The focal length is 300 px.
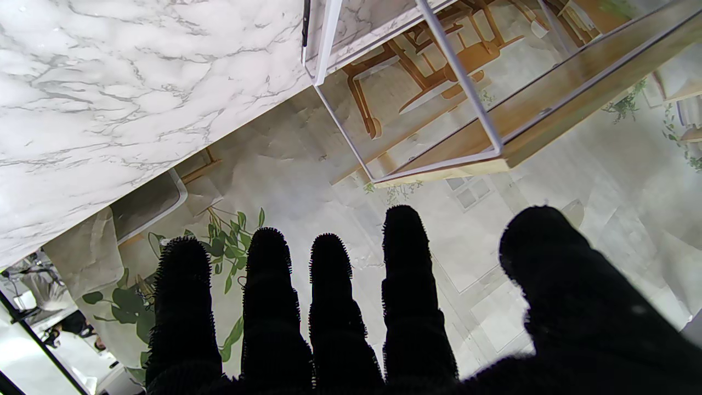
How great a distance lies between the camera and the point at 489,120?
0.481 feet

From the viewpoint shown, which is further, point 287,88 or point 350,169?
point 350,169

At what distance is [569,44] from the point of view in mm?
806

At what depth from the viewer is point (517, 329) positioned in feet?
2.28

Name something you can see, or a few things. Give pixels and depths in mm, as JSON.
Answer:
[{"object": "marble table", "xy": [109, 83], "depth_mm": 211}]

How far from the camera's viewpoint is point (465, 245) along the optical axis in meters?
0.69

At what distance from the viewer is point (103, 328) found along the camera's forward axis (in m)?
0.60

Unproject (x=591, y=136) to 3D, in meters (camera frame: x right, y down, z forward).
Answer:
(0.662, -0.169, 0.793)

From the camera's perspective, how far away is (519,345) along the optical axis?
0.69 m

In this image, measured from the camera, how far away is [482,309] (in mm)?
684

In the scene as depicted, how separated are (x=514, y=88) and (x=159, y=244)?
0.92 m

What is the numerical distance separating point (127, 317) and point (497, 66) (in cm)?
103.4

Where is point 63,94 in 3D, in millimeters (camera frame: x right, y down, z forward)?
(-184, -70, 194)

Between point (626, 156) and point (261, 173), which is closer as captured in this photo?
point (261, 173)

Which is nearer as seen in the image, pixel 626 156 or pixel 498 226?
pixel 498 226

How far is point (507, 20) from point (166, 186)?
36.84 inches

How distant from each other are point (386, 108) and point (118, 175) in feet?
1.75

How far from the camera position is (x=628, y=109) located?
833 mm
